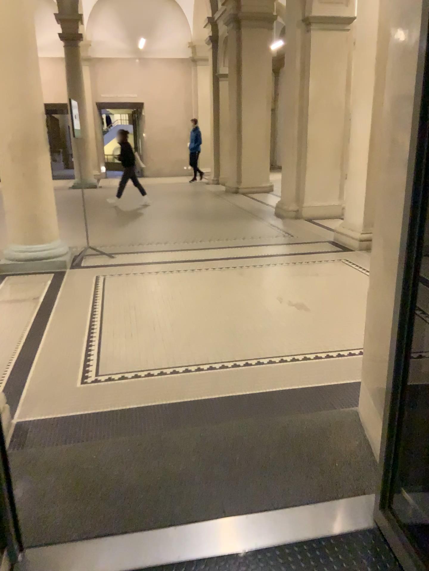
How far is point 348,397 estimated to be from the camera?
106 inches

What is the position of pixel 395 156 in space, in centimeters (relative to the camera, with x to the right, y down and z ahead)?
(73, -49, 191)

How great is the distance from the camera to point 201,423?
248 cm

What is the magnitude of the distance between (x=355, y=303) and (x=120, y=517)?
9.32 ft

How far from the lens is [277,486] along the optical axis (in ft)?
6.59

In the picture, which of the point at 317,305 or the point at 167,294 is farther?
the point at 167,294

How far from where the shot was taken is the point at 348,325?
3697mm

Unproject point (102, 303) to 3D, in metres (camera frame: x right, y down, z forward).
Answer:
(-0.99, 0.22, 4.27)

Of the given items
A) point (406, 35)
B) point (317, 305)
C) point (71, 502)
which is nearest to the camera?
point (406, 35)

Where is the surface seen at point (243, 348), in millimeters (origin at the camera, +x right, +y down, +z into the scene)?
(210, 482, 3348)

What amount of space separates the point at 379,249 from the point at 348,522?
109 cm

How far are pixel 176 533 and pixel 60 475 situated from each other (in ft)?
2.01

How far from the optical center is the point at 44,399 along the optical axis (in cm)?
267

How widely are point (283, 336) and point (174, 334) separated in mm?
815

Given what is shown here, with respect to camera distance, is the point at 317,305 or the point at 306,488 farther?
the point at 317,305

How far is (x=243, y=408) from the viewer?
262 centimetres

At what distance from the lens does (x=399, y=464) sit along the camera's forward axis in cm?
181

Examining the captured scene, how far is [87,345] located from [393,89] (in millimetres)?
2520

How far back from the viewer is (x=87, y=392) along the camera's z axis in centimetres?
275

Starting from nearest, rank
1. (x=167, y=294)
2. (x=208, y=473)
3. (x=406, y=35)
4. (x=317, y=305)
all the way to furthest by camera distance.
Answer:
1. (x=406, y=35)
2. (x=208, y=473)
3. (x=317, y=305)
4. (x=167, y=294)

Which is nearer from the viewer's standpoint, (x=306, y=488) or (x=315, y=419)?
(x=306, y=488)

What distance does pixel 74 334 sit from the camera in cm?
358

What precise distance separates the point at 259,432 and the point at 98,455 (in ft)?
2.58
